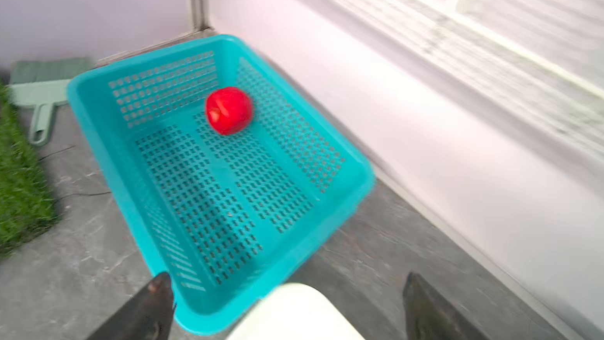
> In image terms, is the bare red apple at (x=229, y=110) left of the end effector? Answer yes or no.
yes
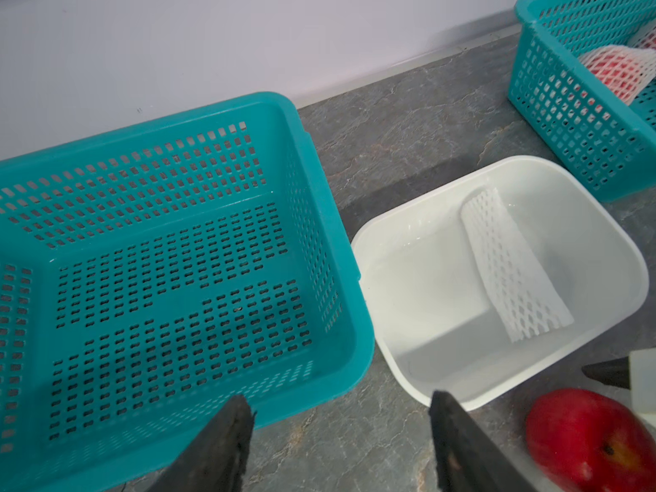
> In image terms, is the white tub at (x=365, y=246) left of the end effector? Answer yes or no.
no
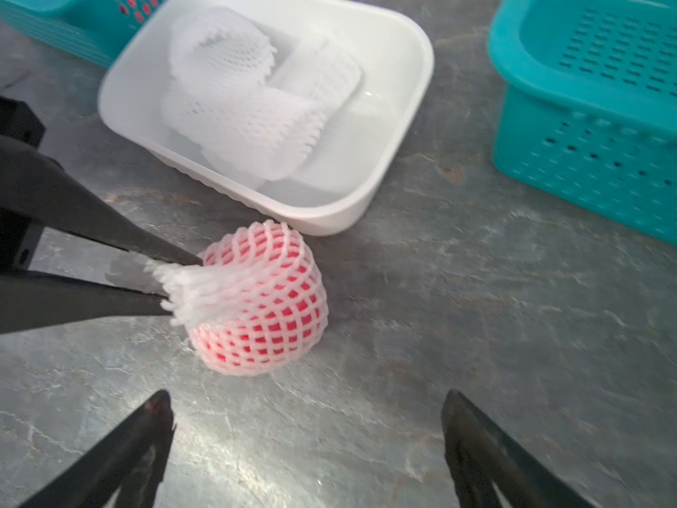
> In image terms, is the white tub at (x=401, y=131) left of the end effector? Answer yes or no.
no
